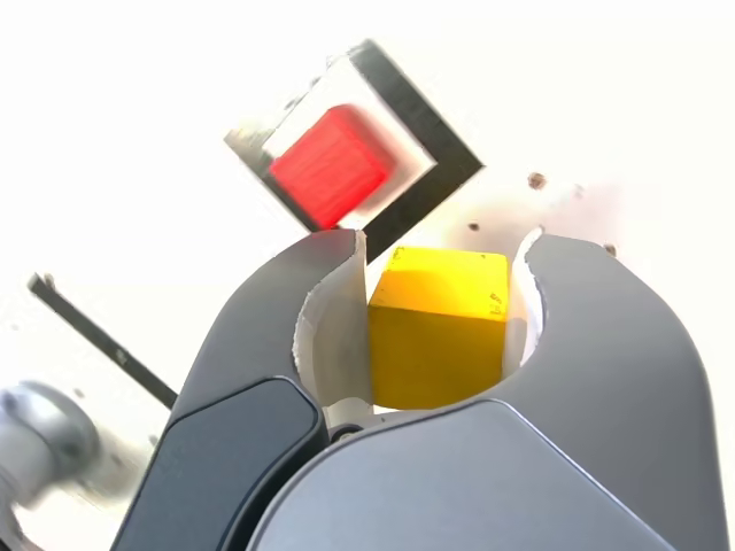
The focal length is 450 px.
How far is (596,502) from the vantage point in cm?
5.0

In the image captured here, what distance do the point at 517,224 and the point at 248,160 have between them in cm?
15.0

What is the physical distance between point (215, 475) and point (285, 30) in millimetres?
216

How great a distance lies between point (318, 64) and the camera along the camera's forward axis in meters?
0.222

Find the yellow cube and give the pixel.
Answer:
[439, 327]

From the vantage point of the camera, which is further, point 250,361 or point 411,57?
point 411,57

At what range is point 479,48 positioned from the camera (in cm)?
20.6

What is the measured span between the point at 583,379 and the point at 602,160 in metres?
0.188

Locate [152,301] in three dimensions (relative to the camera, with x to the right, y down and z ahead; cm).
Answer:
(-14.3, 1.7, 30.1)

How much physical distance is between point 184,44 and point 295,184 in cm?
10.1

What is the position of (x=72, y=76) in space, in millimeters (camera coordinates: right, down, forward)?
(-162, -111, 247)

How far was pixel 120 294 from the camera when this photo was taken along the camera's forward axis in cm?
30.4

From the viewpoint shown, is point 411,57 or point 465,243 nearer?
point 411,57

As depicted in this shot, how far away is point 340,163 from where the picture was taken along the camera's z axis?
199 mm

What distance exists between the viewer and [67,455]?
357mm

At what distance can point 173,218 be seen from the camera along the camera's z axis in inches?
10.71

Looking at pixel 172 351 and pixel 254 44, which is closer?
pixel 254 44

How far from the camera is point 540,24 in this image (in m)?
0.198
